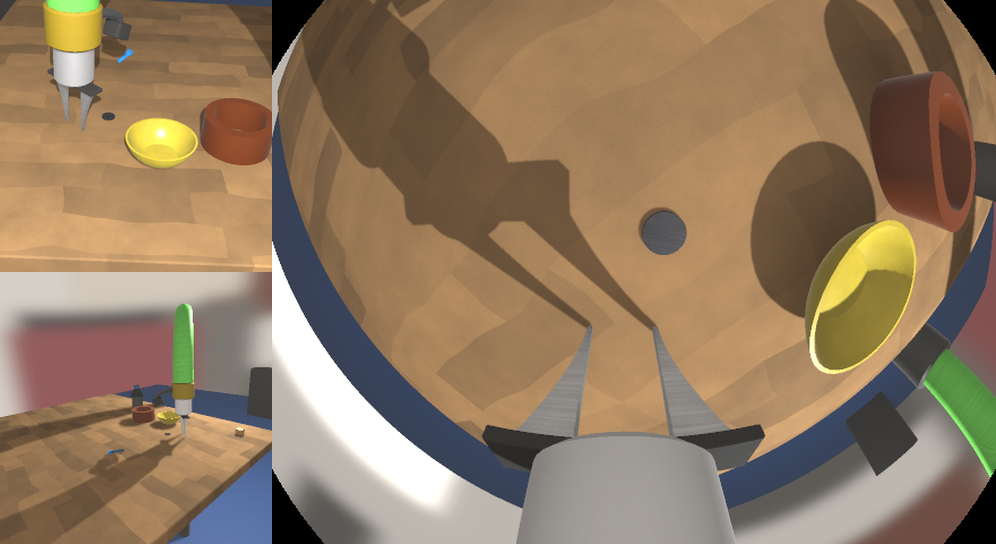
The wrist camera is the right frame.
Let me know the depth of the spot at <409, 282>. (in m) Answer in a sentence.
The range from the camera to the spot at <409, 282> is 0.132m.
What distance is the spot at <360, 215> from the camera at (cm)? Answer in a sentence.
The spot at <360, 215> sits 11.1cm from the camera.
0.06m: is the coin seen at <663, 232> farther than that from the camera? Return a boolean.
true
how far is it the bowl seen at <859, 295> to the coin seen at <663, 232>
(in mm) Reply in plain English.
Straight-line distance, the bowl seen at <859, 295> to the coin seen at <663, 232>: 151mm.
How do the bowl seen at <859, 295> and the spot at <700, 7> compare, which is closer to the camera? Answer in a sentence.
Comparing how far the bowl seen at <859, 295> and the spot at <700, 7> are from the camera, the nearer is the spot at <700, 7>.
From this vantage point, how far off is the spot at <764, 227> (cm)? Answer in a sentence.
The z-distance from the camera to the spot at <764, 227> is 12.0cm.
